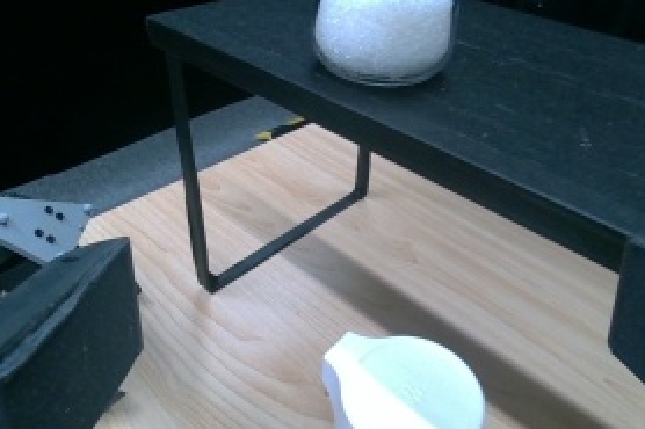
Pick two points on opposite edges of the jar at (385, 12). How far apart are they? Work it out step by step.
Actual size ~ 6.2 cm
Endpoints: (316, 12), (455, 12)
Size in pixels = 455 - 316 = 139 px
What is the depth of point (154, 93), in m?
1.518
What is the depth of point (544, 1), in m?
1.476
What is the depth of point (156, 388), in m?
0.340
